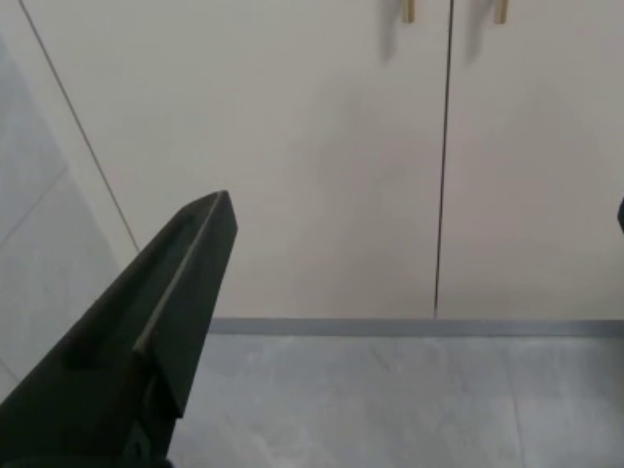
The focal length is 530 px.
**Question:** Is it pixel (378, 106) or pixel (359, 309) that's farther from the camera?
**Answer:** pixel (359, 309)

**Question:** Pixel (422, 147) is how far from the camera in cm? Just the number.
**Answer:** 59.4

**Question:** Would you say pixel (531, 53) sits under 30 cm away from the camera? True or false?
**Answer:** False

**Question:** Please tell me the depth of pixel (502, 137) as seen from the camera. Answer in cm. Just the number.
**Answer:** 56.8

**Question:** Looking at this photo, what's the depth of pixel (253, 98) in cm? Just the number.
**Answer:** 58.5

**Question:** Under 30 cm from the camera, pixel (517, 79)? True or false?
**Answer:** False

